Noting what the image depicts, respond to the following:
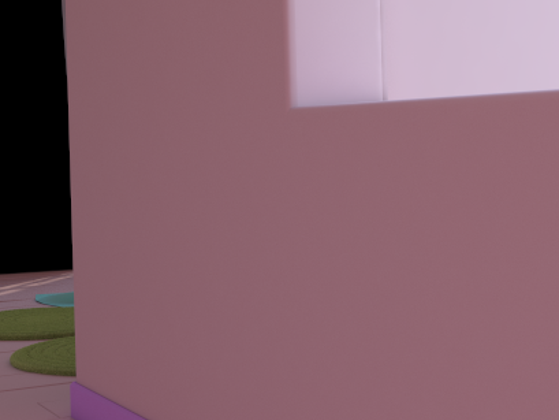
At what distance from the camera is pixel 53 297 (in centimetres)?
637

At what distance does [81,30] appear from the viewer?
3603mm

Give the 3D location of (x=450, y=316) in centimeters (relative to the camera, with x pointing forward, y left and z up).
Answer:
(206, -29, -18)

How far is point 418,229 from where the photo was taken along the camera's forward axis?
2.13 metres

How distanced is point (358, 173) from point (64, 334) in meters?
3.26

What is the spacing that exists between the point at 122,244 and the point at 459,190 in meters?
1.56

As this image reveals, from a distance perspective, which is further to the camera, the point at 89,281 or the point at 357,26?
the point at 89,281

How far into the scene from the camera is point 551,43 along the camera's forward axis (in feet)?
9.64

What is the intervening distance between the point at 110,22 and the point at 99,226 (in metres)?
0.60

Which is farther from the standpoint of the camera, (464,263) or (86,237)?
(86,237)

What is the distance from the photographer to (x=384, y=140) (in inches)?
86.8

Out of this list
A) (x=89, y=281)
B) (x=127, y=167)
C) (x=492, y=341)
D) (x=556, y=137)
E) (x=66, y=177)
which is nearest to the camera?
(x=556, y=137)

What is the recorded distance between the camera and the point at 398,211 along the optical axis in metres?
2.18

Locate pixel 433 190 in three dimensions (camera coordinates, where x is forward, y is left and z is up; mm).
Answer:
(2083, -264, 33)

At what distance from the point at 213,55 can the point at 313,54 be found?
36 cm

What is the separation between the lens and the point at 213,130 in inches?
112

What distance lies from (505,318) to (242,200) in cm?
92

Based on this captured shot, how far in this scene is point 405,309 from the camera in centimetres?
218

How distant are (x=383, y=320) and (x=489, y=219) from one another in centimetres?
38

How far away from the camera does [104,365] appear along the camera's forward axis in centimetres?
357

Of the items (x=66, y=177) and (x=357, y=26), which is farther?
(x=66, y=177)

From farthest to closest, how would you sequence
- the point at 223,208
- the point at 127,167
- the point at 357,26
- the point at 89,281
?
1. the point at 89,281
2. the point at 127,167
3. the point at 223,208
4. the point at 357,26

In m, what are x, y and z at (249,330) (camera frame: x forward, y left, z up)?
(2.73, 0.07, -0.27)
